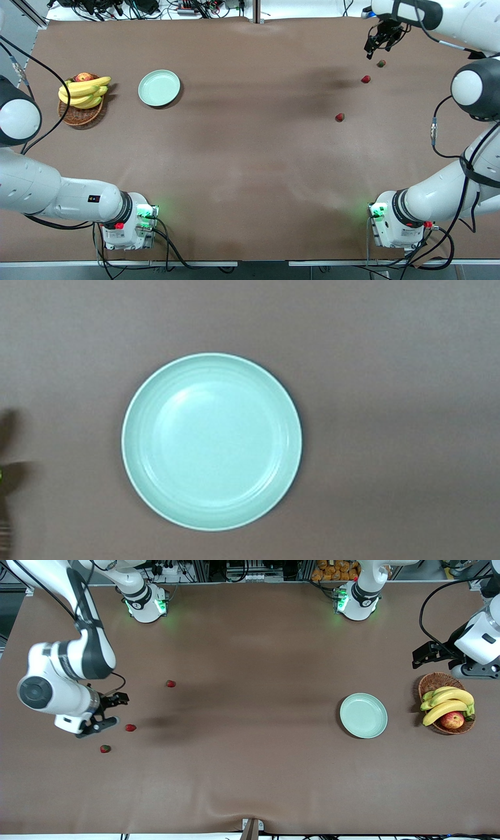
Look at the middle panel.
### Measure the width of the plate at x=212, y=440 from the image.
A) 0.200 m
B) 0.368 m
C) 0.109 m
A) 0.200 m

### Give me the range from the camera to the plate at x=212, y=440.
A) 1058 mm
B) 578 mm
B) 578 mm

